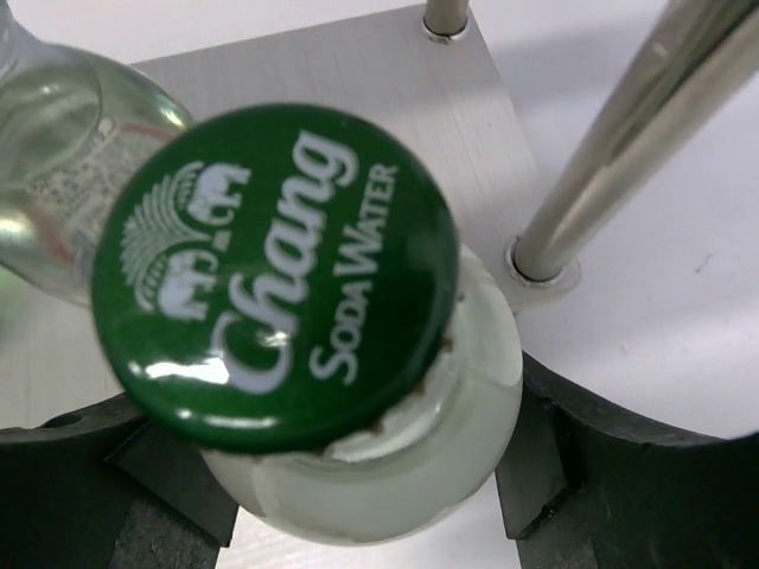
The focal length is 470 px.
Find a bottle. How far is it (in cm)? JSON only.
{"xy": [297, 313], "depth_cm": 6.1}
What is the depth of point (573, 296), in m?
0.292
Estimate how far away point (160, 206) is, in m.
0.064
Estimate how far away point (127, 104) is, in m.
0.106
